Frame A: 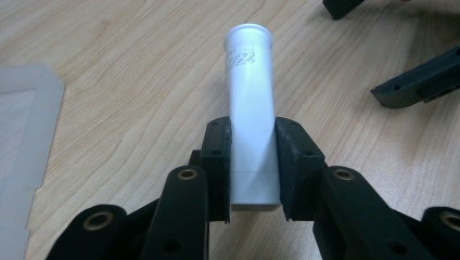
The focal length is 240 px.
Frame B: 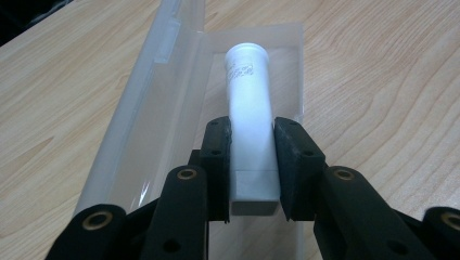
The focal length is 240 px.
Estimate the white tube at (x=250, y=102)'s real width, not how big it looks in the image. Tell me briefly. Around 2 cm across.
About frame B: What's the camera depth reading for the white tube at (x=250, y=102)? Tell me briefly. About 11 cm from the camera.
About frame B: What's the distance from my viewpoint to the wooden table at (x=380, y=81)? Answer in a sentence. It's 15 cm away.
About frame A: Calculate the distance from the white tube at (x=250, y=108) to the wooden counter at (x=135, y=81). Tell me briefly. 10 cm or so.
